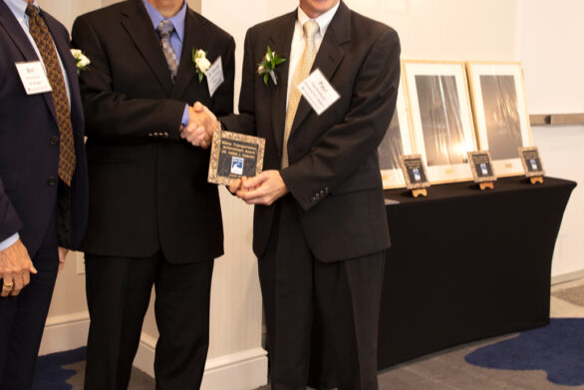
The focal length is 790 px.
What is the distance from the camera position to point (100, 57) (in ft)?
7.49

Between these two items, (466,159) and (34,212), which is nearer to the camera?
(34,212)

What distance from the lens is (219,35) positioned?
2451 mm

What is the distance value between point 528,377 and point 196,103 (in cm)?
220

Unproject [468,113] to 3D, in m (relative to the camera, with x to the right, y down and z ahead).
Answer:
(0.98, -0.46, 4.51)

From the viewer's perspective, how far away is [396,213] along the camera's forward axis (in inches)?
141

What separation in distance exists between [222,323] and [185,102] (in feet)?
4.41

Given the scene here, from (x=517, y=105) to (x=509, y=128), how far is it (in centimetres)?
19

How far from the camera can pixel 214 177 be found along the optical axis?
2.28 metres

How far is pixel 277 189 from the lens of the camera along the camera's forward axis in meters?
2.33

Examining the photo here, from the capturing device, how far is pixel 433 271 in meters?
3.81

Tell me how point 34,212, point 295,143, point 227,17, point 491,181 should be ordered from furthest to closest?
point 491,181, point 227,17, point 295,143, point 34,212

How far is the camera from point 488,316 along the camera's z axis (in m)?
4.16

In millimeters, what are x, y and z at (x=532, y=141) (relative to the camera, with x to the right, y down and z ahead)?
(1502, -336, 5090)

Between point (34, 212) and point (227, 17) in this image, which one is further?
point (227, 17)

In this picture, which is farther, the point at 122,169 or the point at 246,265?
the point at 246,265

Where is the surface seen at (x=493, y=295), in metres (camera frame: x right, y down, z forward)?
(1.04, 0.52, 4.16)

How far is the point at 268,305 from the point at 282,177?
1.54ft

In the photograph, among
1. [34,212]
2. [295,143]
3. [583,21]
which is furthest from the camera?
[583,21]

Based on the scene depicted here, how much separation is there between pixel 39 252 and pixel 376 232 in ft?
3.30

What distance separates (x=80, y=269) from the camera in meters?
3.86

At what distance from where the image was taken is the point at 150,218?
7.54ft

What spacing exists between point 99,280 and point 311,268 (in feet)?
2.14
